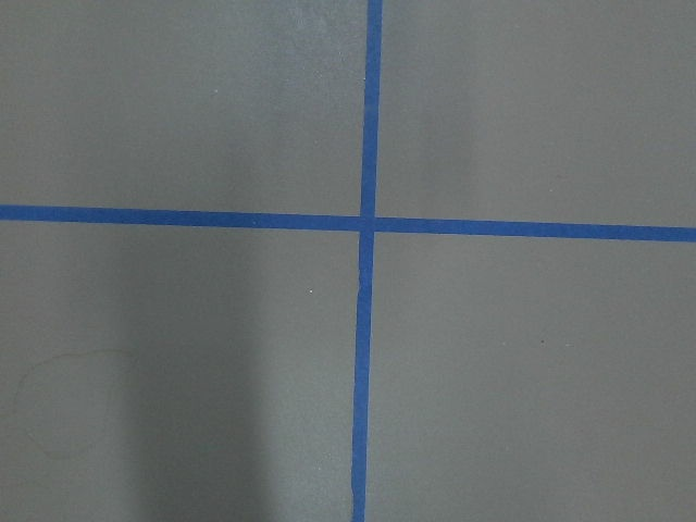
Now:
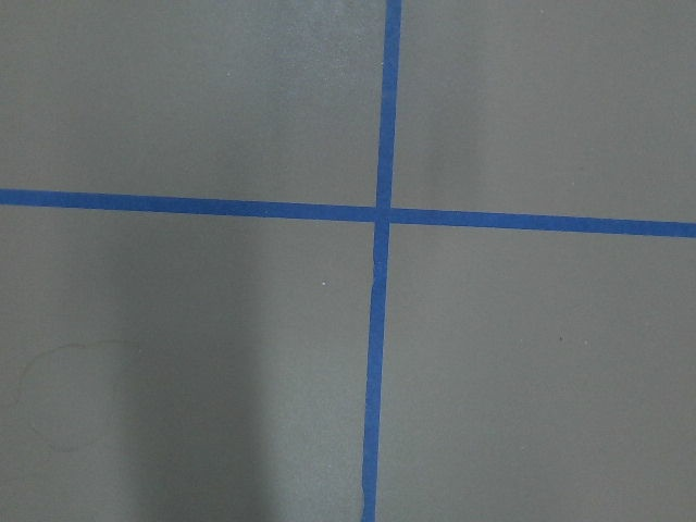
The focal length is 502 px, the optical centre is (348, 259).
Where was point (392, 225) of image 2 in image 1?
[376, 234]
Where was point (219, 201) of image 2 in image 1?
[208, 213]
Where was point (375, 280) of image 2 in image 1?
[361, 287]
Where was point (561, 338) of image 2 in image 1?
[543, 341]
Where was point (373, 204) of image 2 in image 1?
[358, 214]
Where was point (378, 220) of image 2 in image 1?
[363, 229]
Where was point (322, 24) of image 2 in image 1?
[305, 42]
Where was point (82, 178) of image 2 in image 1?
[76, 193]
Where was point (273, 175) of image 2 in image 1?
[260, 187]
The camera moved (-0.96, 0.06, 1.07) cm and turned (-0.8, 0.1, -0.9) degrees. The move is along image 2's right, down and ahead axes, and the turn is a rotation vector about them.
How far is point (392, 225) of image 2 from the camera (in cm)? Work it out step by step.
Match in image 1: (376, 234)
Lens distortion: small
With the camera's turn undone = (376, 234) rotated by (0.8, -0.1, 0.9) degrees = (376, 227)
Parallax in x = 376 - 392 = -16 px
Pixels from centre = 376 - 348 = 28 px
Depth = (focal length * move right - pixels from centre * move ahead) / parallax = (502 * (-0.96) - 28 * 1.07) / (-16) = (-481.92 - 29.96) / (-16) = -511.88 / (-16) = 32.0 cm
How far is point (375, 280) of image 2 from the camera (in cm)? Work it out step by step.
Match in image 1: (361, 287)
Lens distortion: small
With the camera's turn undone = (361, 287) rotated by (0.8, -0.1, 0.9) degrees = (360, 280)
Parallax in x = 360 - 375 = -15 px
Pixels from centre = 360 - 348 = 12 px
Depth = (focal length * move right - pixels from centre * move ahead) / parallax = (502 * (-0.96) - 12 * 1.07) / (-15) = (-481.92 - 12.84) / (-15) = -494.76 / (-15) = 33.0 cm
